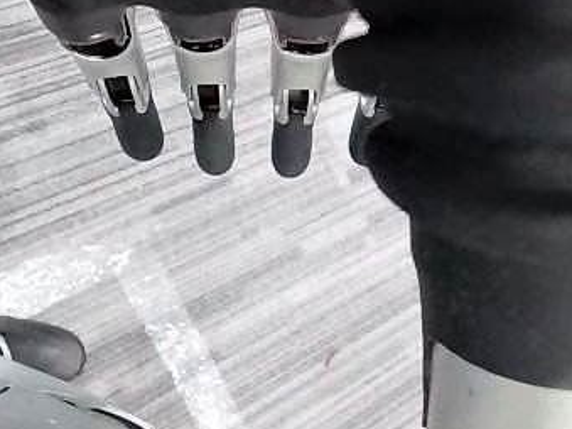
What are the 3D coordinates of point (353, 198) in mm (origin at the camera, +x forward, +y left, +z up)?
(681, -87, 19)

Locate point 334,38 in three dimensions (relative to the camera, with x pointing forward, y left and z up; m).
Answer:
(0.150, -0.013, 0.047)

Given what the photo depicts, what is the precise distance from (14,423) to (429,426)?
112 millimetres

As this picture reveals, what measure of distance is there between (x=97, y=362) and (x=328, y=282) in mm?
293

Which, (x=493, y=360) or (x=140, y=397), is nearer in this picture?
(x=493, y=360)

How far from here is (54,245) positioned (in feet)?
1.735

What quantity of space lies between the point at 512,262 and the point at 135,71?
4.82 inches

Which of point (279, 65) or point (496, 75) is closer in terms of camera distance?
point (496, 75)

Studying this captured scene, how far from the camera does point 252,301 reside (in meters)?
0.603

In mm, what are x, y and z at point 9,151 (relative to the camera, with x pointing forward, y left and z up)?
(530, 284, 63)

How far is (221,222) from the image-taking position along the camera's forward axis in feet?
1.985

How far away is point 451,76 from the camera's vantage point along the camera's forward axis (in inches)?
2.16

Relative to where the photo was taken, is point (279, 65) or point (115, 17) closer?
point (115, 17)

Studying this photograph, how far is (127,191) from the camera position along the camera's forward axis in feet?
1.864

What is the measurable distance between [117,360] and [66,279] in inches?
4.01

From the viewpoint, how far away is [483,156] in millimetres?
58

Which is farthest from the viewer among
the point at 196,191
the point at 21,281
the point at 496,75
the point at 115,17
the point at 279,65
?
the point at 196,191

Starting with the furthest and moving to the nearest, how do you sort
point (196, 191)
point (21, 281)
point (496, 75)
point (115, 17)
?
point (196, 191), point (21, 281), point (115, 17), point (496, 75)

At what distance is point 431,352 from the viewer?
7.8 cm

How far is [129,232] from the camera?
1.839ft

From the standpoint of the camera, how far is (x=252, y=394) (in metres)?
0.584

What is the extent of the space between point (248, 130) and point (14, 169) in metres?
0.263

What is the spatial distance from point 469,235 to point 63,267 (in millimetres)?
536
